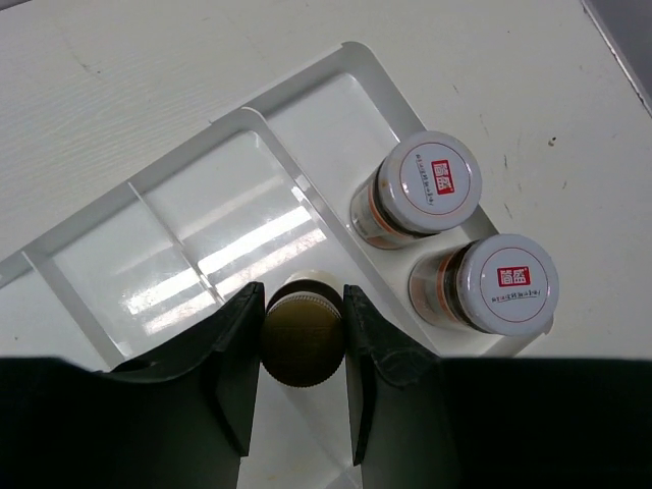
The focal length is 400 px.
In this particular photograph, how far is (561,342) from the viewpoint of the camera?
0.340 meters

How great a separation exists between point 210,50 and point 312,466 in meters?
0.337

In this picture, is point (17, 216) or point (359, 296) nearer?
point (359, 296)

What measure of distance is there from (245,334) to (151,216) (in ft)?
0.725

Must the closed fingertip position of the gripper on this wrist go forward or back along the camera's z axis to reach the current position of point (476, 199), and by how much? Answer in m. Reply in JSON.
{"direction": "forward", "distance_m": 0.090}

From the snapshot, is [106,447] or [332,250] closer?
[106,447]

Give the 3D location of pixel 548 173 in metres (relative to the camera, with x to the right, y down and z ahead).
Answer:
(0.209, -0.068, 0.360)

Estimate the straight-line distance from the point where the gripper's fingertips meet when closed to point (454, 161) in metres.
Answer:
0.144

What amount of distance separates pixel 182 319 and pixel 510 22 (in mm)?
397

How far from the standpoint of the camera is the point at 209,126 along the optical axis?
0.924 ft

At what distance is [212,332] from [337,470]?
253 millimetres

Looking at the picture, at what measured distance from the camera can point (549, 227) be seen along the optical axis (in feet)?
1.158

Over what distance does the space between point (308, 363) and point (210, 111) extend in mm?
258

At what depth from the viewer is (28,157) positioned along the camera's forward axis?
296mm

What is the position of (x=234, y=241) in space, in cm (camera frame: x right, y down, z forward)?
(-6.4, -0.5, 30.7)

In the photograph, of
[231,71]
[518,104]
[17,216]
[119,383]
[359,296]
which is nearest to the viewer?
[119,383]

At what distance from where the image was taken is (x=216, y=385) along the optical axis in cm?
8.4

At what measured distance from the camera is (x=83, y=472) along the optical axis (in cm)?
4.4

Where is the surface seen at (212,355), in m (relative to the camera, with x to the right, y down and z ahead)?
(-0.022, 0.022, 0.083)

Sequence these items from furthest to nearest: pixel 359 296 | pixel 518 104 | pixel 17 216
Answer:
pixel 518 104 → pixel 17 216 → pixel 359 296

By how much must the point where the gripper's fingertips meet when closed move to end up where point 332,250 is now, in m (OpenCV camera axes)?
(0.017, -0.015, 0.169)

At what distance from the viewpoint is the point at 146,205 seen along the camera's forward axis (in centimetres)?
29.7

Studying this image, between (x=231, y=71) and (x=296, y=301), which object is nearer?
(x=296, y=301)

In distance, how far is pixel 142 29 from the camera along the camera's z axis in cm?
32.1

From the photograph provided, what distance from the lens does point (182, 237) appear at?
30.2 cm

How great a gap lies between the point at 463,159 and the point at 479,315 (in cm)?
9.4

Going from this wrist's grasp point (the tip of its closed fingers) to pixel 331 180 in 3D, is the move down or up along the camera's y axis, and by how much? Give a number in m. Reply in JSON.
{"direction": "up", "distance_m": 0.072}
